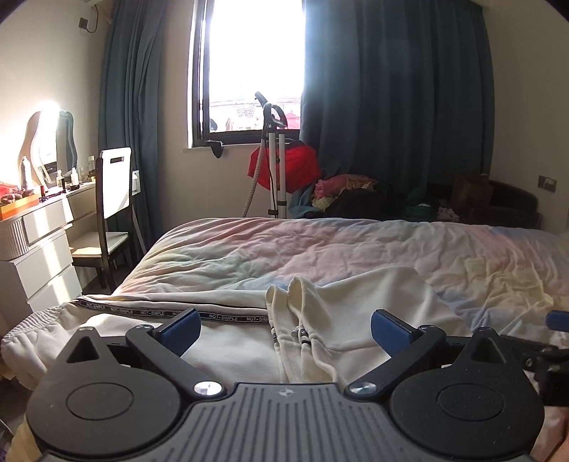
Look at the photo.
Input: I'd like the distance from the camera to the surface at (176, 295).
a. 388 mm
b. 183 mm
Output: a.
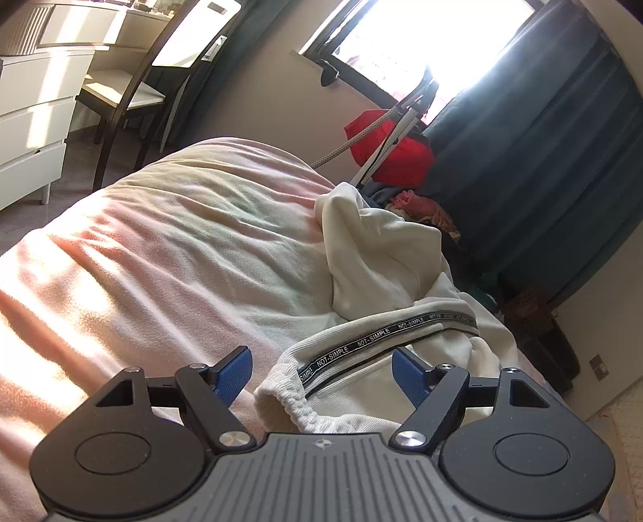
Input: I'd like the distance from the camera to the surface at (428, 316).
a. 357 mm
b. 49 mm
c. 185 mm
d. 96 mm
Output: a.
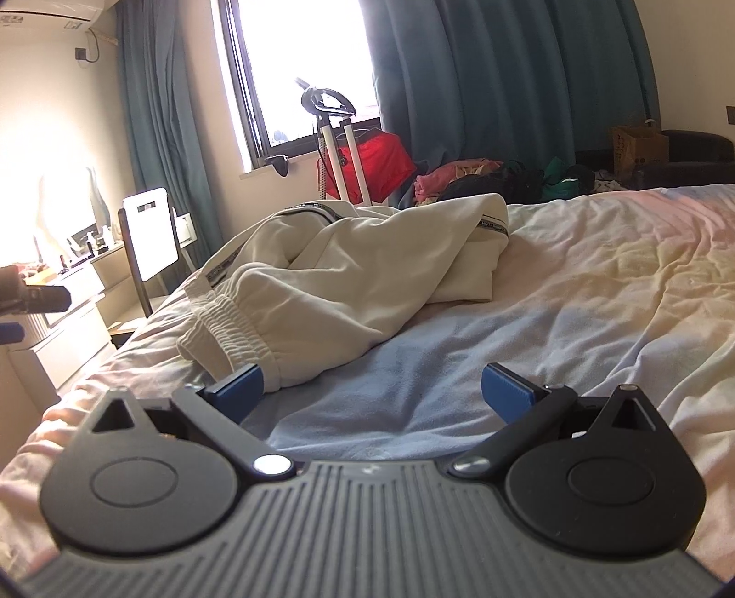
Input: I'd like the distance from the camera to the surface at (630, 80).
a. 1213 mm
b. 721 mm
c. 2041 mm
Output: a.
